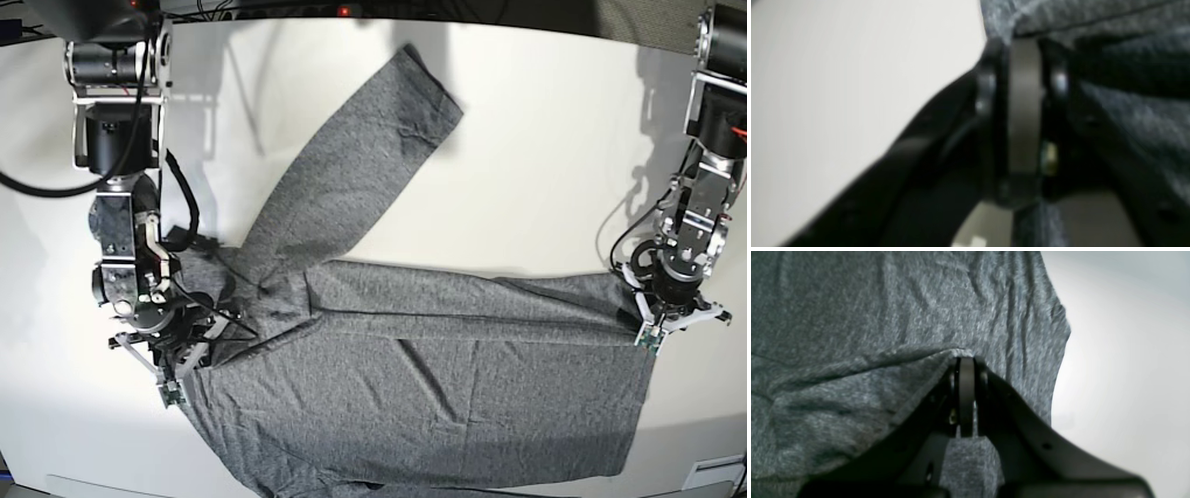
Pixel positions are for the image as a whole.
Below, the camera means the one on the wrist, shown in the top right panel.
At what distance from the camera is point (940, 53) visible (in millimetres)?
195

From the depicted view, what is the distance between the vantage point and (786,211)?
0.275 meters

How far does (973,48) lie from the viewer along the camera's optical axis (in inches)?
7.02

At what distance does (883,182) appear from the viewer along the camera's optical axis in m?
0.072

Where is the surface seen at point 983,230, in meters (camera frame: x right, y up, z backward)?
(0.006, -0.043, -0.159)

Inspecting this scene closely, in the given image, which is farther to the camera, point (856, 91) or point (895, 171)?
point (856, 91)

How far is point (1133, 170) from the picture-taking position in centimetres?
7.0

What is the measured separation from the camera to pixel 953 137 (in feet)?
0.284

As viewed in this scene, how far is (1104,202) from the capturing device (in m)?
0.072

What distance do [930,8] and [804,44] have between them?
0.145m

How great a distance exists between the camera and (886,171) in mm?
75

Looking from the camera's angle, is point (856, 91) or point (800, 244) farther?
point (856, 91)

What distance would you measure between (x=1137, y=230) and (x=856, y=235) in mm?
43

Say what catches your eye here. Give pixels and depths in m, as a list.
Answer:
- bare table (855, 12): 0.262 m

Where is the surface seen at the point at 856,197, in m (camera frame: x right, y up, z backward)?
(-0.019, -0.012, -0.070)

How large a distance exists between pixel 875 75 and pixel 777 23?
176mm

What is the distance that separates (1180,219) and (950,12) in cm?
15.9
